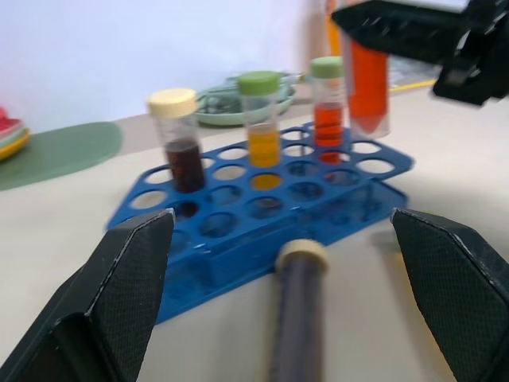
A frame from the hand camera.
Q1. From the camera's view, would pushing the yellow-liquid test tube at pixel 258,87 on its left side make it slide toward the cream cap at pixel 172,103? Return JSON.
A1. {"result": "no"}

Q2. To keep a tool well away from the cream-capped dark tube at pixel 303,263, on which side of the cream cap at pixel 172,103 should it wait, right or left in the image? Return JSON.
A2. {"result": "left"}

